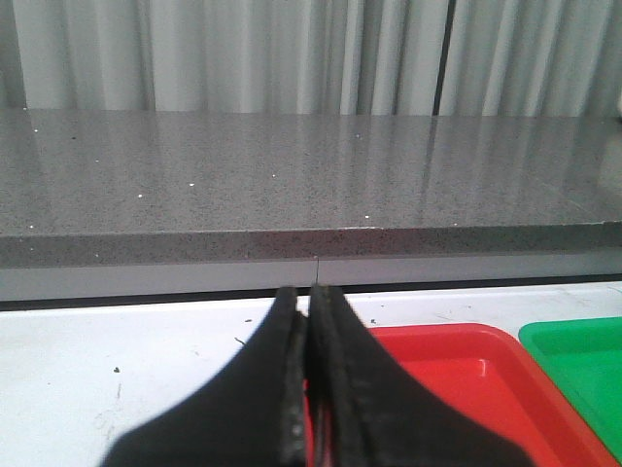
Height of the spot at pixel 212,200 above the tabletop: 9.4 cm
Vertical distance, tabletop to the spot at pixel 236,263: 4.7 cm
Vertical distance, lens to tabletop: 34.2 cm
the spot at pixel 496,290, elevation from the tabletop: 0.0 cm
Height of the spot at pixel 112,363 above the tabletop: 0.0 cm
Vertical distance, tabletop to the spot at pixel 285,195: 9.4 cm
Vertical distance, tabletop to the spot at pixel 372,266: 3.6 cm
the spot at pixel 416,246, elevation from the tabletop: 6.6 cm
